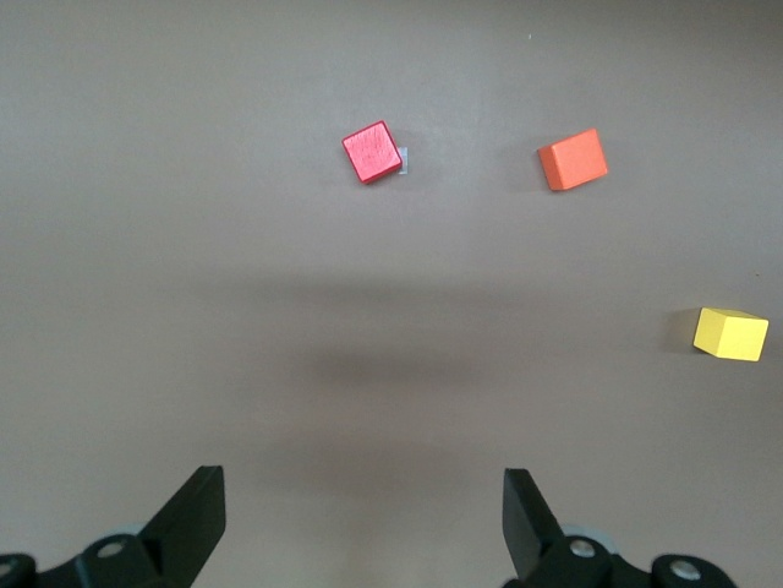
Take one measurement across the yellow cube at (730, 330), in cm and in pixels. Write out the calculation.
Actual span: about 5.7 cm
Endpoints: (724, 358), (736, 310)
Span in the image = sqrt((736 - 724)^2 + (358 - 310)^2) = 49 px
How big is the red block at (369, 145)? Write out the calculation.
Actual span: about 5.2 cm
Endpoints: (361, 128), (383, 175)
Span in the image = sqrt((383 - 361)^2 + (175 - 128)^2) = 52 px
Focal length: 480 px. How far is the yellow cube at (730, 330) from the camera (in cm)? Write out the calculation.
Depth = focal length * actual span / span in the image = 480 * 5.7 / 49 = 55.8 cm
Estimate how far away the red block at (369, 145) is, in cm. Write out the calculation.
Depth = focal length * actual span / span in the image = 480 * 5.2 / 52 = 48.0 cm
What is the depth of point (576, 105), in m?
0.53
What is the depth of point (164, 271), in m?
0.57
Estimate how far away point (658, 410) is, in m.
0.61
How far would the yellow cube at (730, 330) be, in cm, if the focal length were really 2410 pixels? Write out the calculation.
Depth = focal length * actual span / span in the image = 2410 * 5.7 / 49 = 280.3 cm
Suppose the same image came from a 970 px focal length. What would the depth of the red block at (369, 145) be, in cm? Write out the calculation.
Depth = focal length * actual span / span in the image = 970 * 5.2 / 52 = 97.0 cm
